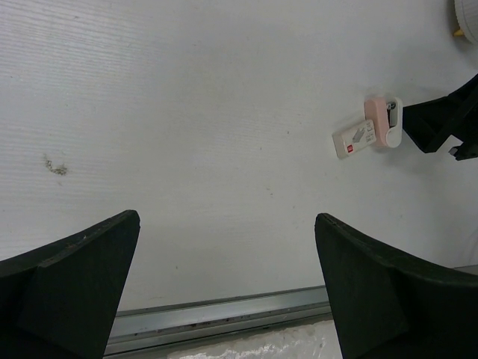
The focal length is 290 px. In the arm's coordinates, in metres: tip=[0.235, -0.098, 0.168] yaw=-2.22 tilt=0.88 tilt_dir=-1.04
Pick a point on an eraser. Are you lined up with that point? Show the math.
Eraser: at (353, 140)
Where the gripper would land, going straight down: (165, 187)
Offset right in the picture ≈ 0.224 m
Offset up in the picture ≈ 0.052 m
Picture right, in the arm's axes = (cos(yaw), sin(yaw)) = (cos(-2.22), sin(-2.22)) = (-0.605, -0.797)
Picture up, in the arm's axes = (-sin(yaw), cos(yaw)) = (0.797, -0.605)
Move = offset right * picture right + offset up * picture up = 0.224 * (-0.605, -0.797) + 0.052 * (0.797, -0.605) = (-0.094, -0.210) m
New position = tip + move = (0.235, -0.098) + (-0.094, -0.210) = (0.141, -0.308) m
Distance to move = sqrt((-0.094)^2 + (-0.210)^2) = 0.230 m
Lined up (within 0.02 m)? 0.230 >= 0.02, so no
